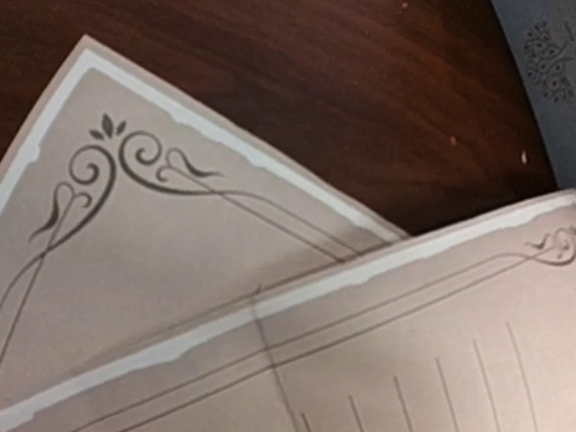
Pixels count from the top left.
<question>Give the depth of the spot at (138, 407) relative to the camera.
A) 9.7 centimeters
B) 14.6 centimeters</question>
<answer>A</answer>
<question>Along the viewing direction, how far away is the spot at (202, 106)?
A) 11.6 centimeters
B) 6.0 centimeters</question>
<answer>A</answer>
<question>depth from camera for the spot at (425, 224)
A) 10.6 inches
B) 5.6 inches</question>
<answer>B</answer>
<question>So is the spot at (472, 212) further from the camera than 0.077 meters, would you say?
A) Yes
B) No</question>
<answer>A</answer>
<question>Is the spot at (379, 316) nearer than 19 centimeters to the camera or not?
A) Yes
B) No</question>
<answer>A</answer>
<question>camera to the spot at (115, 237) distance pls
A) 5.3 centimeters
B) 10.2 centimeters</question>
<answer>B</answer>
